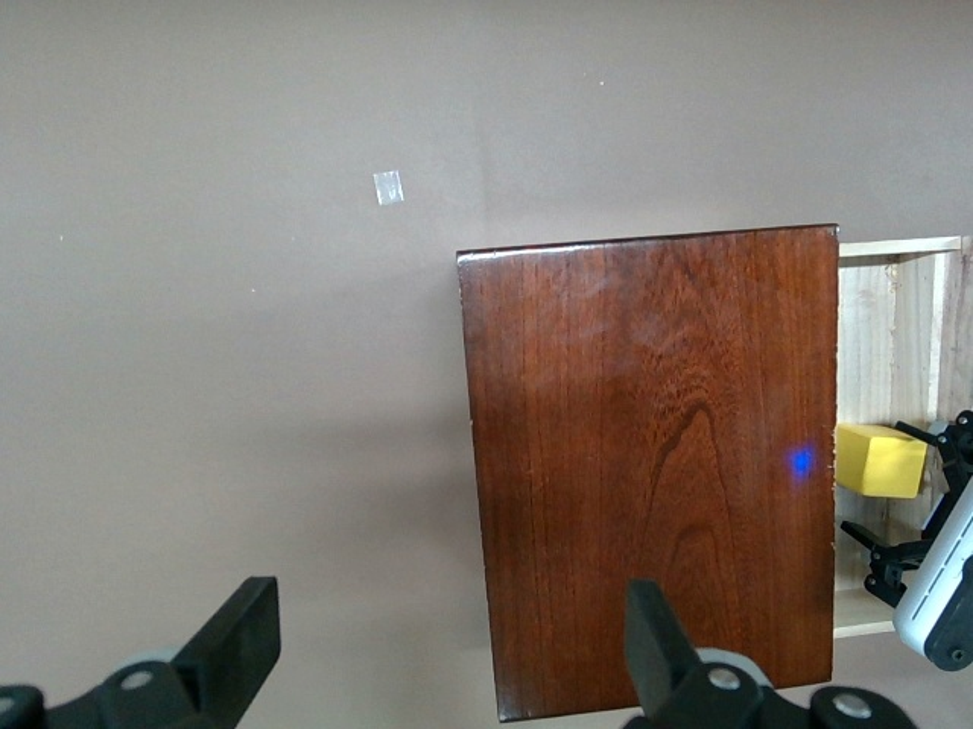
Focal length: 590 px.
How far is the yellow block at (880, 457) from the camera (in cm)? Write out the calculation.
Real size ~ 5.4 cm
Opposite edges: (878, 496), (882, 428)
Apparent size = sqrt((882 - 878)**2 + (496 - 428)**2) = 68 px
Depth = focal length * real size / apparent size = 590 * 5.4 / 68 = 46.9 cm
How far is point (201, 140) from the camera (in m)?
0.550
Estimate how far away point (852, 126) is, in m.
0.587
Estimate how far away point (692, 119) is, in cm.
57.6
